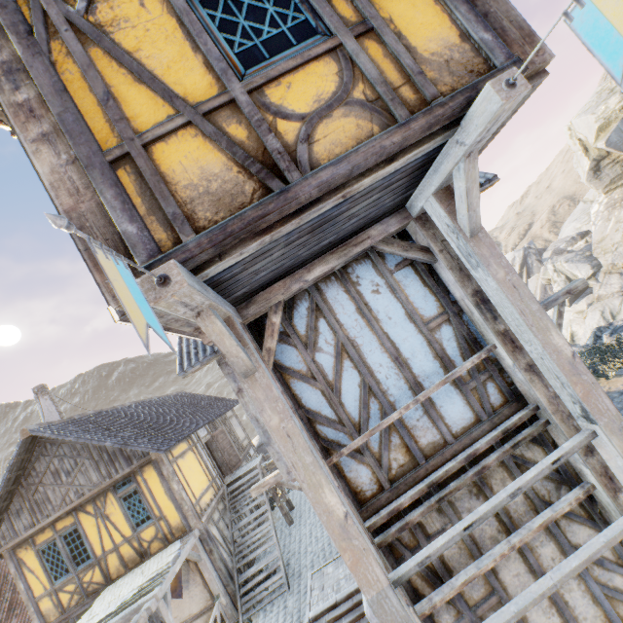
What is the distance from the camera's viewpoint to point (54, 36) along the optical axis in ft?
8.18

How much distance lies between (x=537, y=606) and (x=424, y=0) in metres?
6.42

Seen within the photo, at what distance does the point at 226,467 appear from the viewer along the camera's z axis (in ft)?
51.9

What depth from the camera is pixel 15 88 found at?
2.41 metres

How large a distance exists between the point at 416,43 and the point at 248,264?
90.9 inches

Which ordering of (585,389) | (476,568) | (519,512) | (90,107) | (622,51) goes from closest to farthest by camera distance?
(622,51)
(90,107)
(585,389)
(476,568)
(519,512)

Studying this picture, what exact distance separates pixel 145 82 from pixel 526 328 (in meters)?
4.08

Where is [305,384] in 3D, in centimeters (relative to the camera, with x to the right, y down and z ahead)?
(-8, 94, 397)

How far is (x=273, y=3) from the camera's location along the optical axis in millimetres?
2604

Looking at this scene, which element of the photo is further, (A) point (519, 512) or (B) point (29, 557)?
(B) point (29, 557)

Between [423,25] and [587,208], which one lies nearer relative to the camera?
[423,25]

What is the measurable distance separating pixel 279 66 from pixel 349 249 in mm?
1963

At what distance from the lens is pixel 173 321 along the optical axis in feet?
9.55

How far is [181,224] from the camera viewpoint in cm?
223

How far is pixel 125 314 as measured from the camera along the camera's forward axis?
2.41 metres

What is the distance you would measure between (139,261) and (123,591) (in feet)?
38.0

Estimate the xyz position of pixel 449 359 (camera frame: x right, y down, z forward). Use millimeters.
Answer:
(1802, 630, 4074)

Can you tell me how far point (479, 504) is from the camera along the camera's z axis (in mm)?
3809

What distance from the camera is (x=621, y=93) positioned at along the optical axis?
26.3m

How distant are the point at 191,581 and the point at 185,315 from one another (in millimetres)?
12693

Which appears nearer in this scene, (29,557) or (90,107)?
(90,107)

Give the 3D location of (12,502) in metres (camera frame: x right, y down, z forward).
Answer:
(-10.15, 6.49, 10.56)

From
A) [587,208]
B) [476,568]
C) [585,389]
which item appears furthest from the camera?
[587,208]
